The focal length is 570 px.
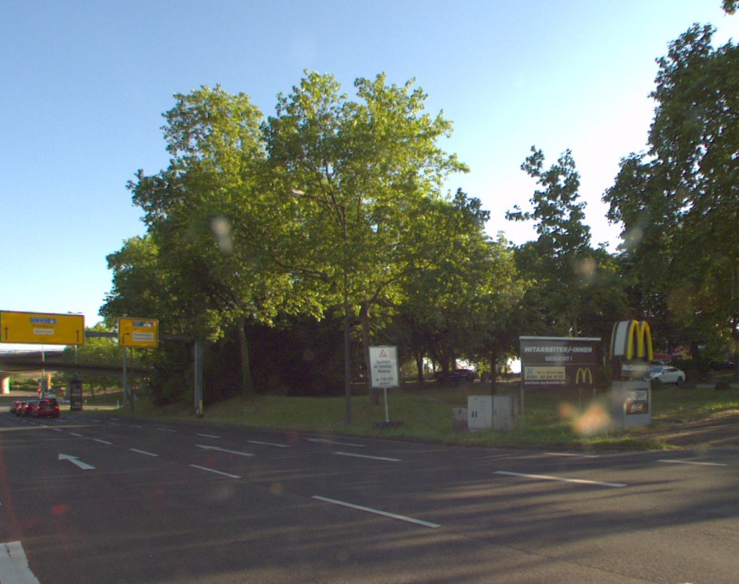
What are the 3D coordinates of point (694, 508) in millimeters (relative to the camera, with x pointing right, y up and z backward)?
(4021, -2603, -6304)

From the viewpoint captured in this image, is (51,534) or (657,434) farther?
(657,434)

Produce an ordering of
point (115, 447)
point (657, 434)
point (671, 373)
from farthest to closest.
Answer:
point (671, 373) → point (115, 447) → point (657, 434)

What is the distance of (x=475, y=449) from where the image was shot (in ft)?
50.4

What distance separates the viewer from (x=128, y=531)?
689 centimetres

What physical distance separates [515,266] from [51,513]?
15.5 meters

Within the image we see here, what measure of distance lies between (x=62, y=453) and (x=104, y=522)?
12075 millimetres

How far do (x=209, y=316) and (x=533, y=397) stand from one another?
1104 inches

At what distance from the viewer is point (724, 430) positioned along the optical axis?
14994 millimetres

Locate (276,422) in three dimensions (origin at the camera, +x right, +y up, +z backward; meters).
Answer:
(-4.65, -6.70, -29.78)

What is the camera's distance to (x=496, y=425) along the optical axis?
1772cm

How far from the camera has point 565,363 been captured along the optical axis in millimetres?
17274

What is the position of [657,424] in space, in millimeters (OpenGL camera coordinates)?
(9236, -4086, -16870)

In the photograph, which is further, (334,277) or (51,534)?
(334,277)

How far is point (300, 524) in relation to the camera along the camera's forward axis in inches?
273

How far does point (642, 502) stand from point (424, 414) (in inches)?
726

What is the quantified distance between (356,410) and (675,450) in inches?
731

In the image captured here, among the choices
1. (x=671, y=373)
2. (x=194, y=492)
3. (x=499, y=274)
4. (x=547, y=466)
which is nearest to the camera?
(x=194, y=492)

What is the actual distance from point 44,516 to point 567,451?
11.1 meters

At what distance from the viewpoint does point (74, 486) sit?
35.7 ft

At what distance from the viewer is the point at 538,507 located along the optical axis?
6.94 meters

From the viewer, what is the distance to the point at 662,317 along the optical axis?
173ft

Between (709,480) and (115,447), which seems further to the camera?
(115,447)
